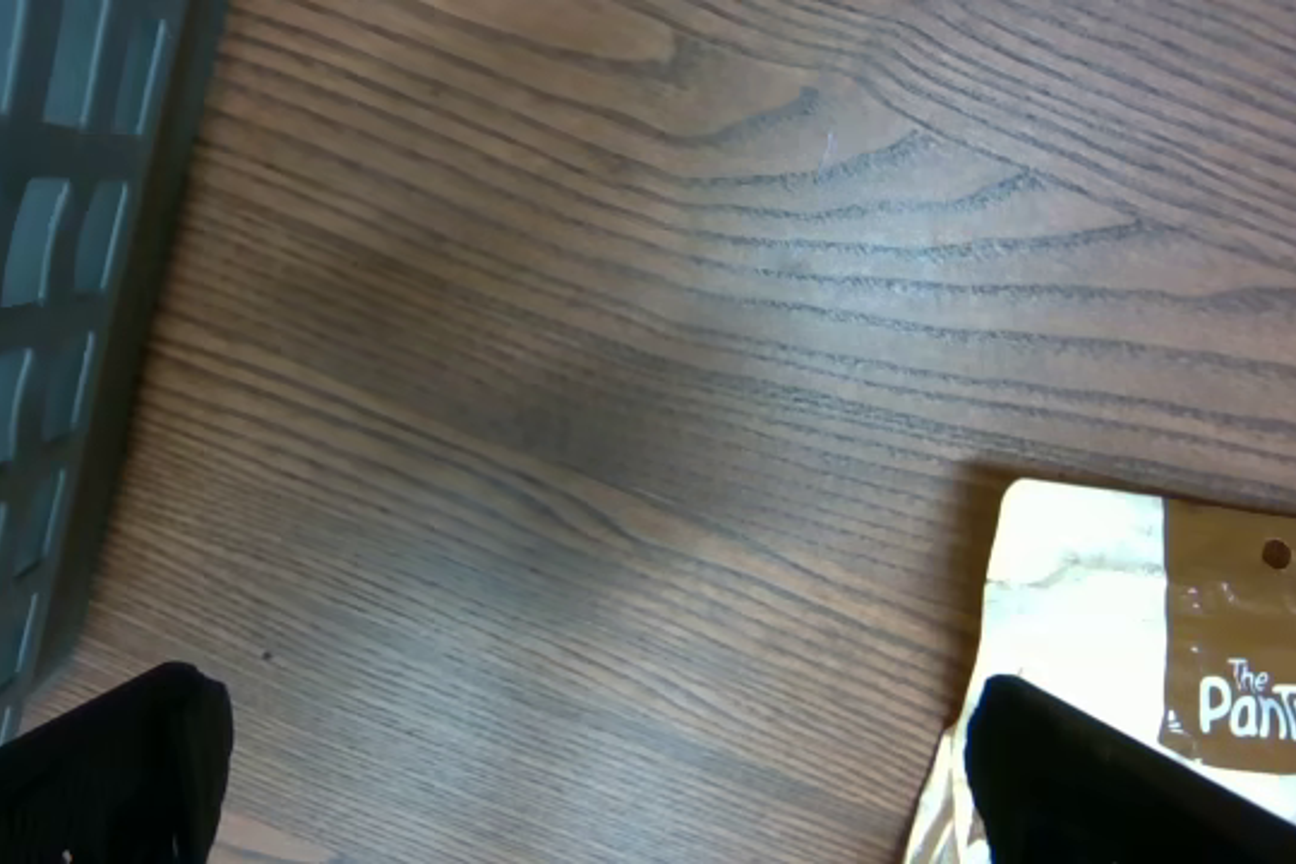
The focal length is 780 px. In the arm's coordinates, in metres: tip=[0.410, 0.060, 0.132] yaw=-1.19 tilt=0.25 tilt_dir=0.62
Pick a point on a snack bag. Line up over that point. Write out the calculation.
Snack bag: pixel (1172, 603)
Going straight down, the gripper lands at: (616, 450)
Error right in the image ~ 0.144 m
Error up in the image ~ -0.030 m
Image right, in the arm's axes = (cos(yaw), sin(yaw)) = (cos(-1.19), sin(-1.19)) = (0.372, -0.928)
Image up, in the arm's axes = (-sin(yaw), cos(yaw)) = (0.928, 0.372)
Move = error right * image right + error up * image up = 0.144 * (0.372, -0.928) + (-0.030) * (0.928, 0.372) = (0.026, -0.145) m
New position = tip + move = (0.410, 0.060) + (0.026, -0.145) = (0.436, -0.085) m
Distance to move = sqrt(0.026**2 + (-0.145)**2) = 0.147 m
Lined up to begin with (within 0.02 m)? 0.147 >= 0.02, so no
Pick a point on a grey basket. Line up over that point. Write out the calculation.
Grey basket: pixel (8, 106)
Going straight down, the gripper lands at: (616, 450)
Error right in the image ~ -0.101 m
Error up in the image ~ 0.079 m
Image right, in the arm's axes = (cos(yaw), sin(yaw)) = (cos(-1.19), sin(-1.19)) = (0.372, -0.928)
Image up, in the arm's axes = (-sin(yaw), cos(yaw)) = (0.928, 0.372)
Move = error right * image right + error up * image up = -0.101 * (0.372, -0.928) + 0.079 * (0.928, 0.372) = (0.036, 0.123) m
New position = tip + move = (0.410, 0.060) + (0.036, 0.123) = (0.446, 0.183) m
Distance to move = sqrt(0.036**2 + 0.123**2) = 0.128 m
Lined up to begin with (within 0.02 m)? 0.128 >= 0.02, so no
